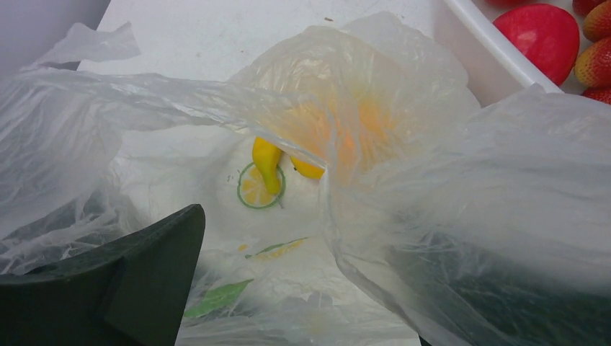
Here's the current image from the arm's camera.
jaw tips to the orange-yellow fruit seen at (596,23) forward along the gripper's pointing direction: 174 millimetres
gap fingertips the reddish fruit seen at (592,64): 279 millimetres
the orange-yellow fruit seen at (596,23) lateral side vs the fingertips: Right
